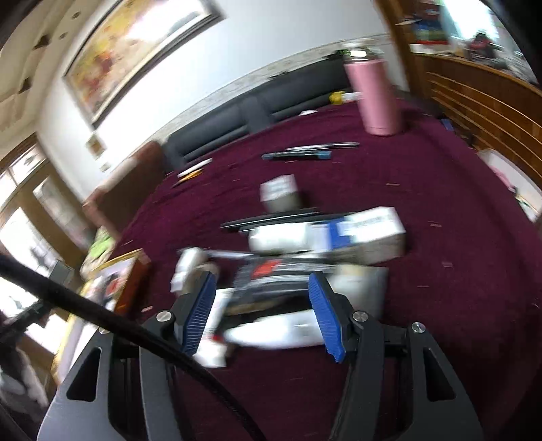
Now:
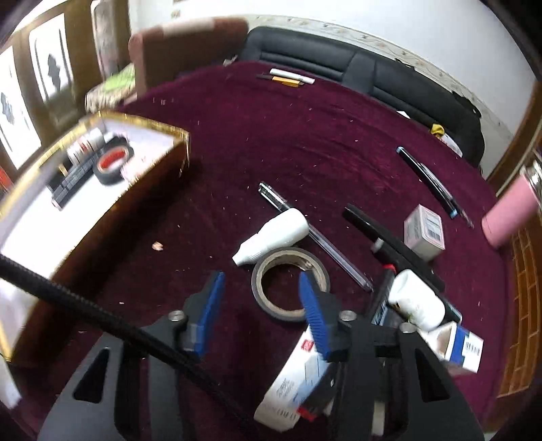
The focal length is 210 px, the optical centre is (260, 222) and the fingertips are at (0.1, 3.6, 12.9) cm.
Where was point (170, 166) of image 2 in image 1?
[137, 273]
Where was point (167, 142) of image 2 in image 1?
[131, 263]
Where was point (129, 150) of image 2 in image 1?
[118, 278]
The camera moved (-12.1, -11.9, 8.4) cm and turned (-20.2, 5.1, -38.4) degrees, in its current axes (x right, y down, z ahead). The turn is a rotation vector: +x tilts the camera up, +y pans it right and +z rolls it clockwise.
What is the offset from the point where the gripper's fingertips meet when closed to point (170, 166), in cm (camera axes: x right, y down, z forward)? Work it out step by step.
Same point in image 1: (137, 273)
Lens distortion: too large to triangulate
Depth ≈ 19.4 cm
Right of the camera ≈ -9.2 cm
Down from the camera ≈ -5.8 cm
Offset = (right, down, depth) - fingertips = (-9.2, -5.8, 19.4) - (0.1, 3.6, 12.9) = (-9.3, -9.4, 6.5) cm
Would the fingertips close on that exact spot? no
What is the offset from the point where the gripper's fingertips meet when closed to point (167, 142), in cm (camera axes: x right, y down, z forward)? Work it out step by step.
Same point in image 1: (131, 263)
Lens distortion: too large to triangulate
Depth ≈ 20.5 cm
Right of the camera ≈ -10.4 cm
Down from the camera ≈ -9.0 cm
Offset = (right, down, depth) - fingertips = (-10.4, -9.0, 20.5) - (0.1, 3.6, 12.9) = (-10.5, -12.6, 7.6) cm
Would the fingertips close on that exact spot? no
